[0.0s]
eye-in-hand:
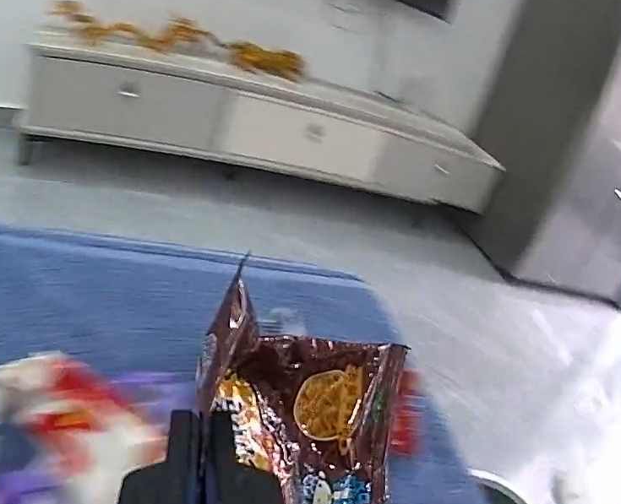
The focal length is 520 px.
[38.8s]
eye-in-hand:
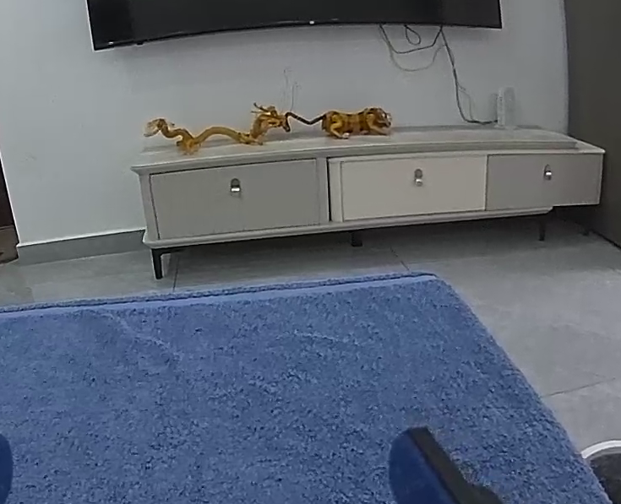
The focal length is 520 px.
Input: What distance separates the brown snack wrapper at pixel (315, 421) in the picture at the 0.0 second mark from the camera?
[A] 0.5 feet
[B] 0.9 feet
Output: [A] 0.5 feet
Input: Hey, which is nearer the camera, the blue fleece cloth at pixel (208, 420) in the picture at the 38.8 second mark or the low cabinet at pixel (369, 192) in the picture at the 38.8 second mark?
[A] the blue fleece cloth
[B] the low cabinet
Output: [A] the blue fleece cloth
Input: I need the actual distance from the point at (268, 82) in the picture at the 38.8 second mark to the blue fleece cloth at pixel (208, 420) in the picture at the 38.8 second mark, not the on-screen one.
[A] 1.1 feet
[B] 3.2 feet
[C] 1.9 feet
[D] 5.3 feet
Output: [D] 5.3 feet
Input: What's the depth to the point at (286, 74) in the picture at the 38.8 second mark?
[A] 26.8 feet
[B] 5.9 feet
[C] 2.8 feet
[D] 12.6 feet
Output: [B] 5.9 feet
